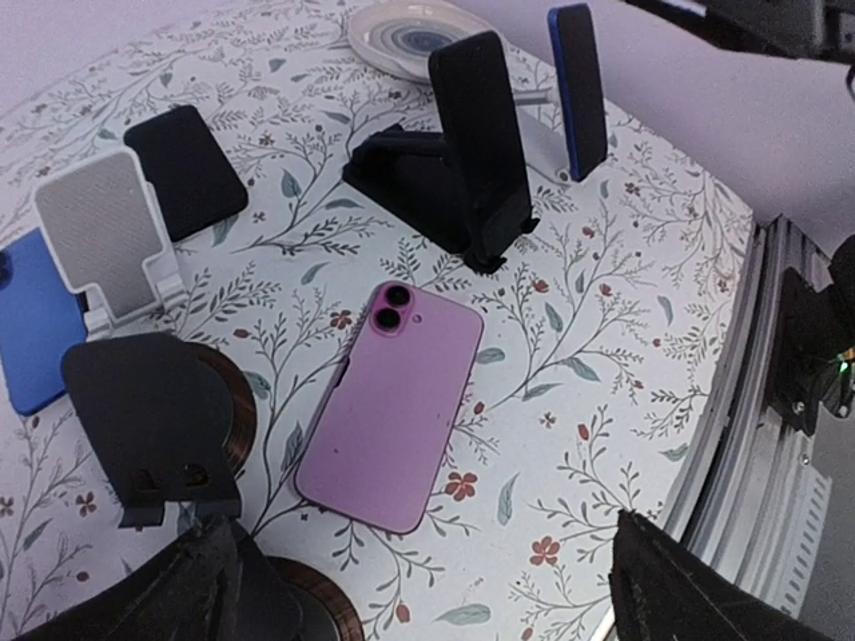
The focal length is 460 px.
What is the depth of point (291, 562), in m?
0.202
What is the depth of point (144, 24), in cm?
41.0
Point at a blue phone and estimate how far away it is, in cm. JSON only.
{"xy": [34, 321], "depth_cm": 22.8}
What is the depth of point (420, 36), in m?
0.465
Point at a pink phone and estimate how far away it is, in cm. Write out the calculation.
Position in the image: (393, 409)
Opposite edges: (337, 384), (450, 428)
Span in the image = sqrt((450 - 337)^2 + (428 - 384)^2) = 121 px
Actual span: about 6.8 cm
Distance = focal length * actual span / span in the image = 460 * 6.8 / 121 = 25.9 cm
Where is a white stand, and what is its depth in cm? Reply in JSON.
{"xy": [107, 234], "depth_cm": 20.3}
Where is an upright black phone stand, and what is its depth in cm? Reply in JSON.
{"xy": [474, 134], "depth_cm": 25.6}
